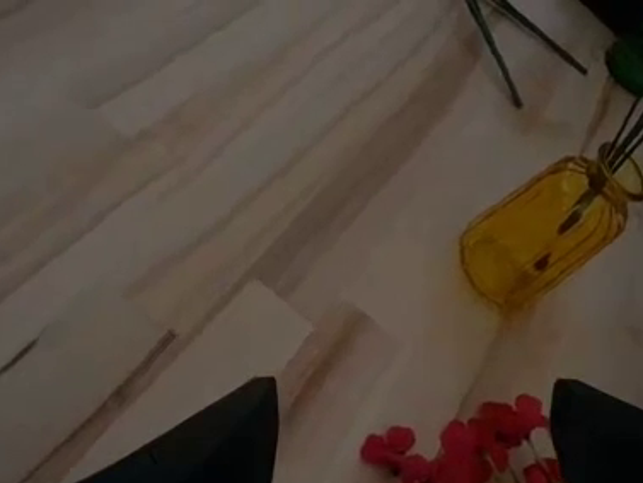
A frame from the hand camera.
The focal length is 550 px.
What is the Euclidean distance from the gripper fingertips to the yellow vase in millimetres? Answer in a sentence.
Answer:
From the fingertips, the distance to the yellow vase comes to 235 mm.
